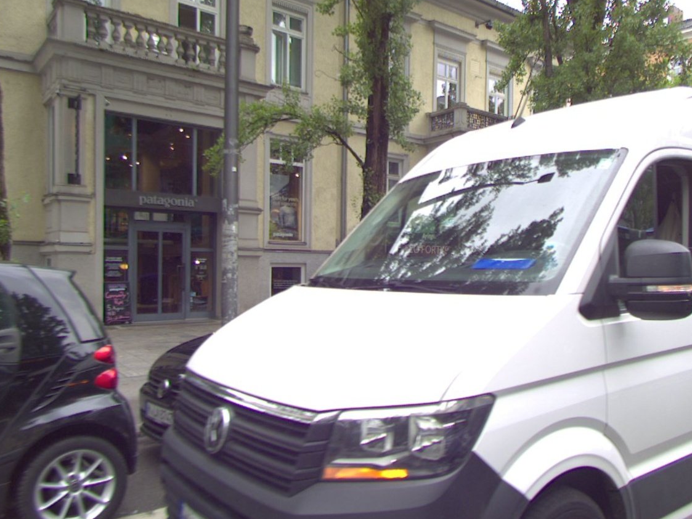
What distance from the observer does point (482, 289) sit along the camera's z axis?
2.37 meters

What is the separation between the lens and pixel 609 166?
2419 mm

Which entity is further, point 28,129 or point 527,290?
point 28,129

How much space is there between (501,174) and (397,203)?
2.92 ft

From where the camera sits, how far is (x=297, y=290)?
3597 millimetres

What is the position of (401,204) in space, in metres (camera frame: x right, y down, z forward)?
(0.38, -0.34, 4.02)

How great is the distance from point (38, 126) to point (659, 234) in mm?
14516

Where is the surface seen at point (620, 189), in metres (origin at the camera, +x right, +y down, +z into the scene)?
(1.20, -0.29, 2.58)

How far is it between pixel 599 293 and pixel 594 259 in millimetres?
150

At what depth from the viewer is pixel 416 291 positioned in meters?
2.54

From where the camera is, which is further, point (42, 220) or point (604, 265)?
point (42, 220)

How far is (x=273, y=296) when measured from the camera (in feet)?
10.9

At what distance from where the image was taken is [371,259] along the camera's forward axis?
388 cm

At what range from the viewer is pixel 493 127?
3.65m

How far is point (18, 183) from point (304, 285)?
13009 mm

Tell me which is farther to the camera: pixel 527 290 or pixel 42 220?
pixel 42 220

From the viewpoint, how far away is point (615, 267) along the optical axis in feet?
7.92

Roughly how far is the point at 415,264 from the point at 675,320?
1223mm

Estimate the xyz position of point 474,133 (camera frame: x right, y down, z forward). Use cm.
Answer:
(82, -77, 383)

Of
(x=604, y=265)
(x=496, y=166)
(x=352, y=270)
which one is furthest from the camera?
(x=352, y=270)

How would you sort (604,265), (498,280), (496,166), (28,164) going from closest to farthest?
(498,280) → (604,265) → (496,166) → (28,164)

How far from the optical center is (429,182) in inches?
153

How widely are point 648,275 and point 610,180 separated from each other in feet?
1.56
